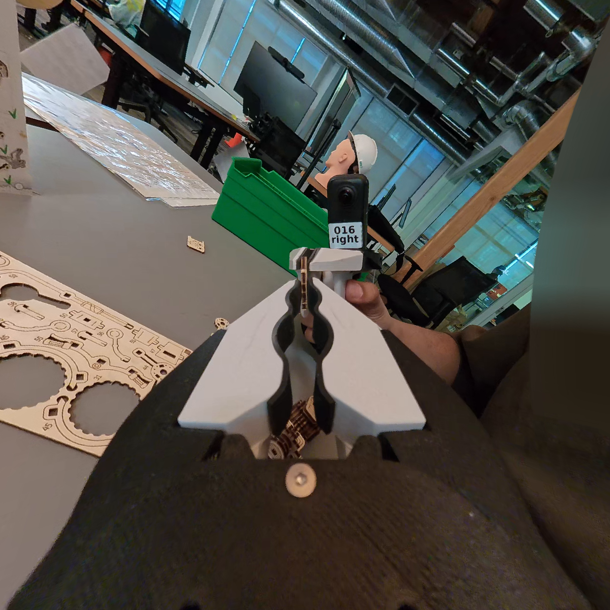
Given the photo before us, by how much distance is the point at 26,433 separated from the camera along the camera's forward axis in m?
0.12

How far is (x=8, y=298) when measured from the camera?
15.9cm

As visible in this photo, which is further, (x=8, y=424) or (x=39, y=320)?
(x=39, y=320)

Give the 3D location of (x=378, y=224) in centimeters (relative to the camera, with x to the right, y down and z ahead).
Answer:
(45.5, -50.2, 160.2)

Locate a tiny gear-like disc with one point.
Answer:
(221,323)

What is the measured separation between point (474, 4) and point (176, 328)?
15.885 ft

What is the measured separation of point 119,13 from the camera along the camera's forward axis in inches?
100.56

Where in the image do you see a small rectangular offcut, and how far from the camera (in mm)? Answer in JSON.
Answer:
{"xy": [196, 244], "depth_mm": 337}

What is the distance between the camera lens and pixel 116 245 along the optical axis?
0.25m

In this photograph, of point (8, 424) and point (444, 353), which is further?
point (444, 353)

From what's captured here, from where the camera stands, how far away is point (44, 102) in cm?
37.0

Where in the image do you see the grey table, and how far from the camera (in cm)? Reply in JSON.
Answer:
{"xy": [108, 263], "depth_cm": 22.7}

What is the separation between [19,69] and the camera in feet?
0.65

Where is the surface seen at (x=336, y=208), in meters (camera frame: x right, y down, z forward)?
(0.036, -0.109, 0.292)

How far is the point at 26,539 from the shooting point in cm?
10.2

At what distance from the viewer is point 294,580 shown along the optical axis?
0.04 meters

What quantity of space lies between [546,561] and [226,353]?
0.271ft

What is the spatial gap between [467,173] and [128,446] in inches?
231.55

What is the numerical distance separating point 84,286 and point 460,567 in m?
0.25

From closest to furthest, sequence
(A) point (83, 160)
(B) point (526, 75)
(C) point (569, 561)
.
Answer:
1. (C) point (569, 561)
2. (A) point (83, 160)
3. (B) point (526, 75)
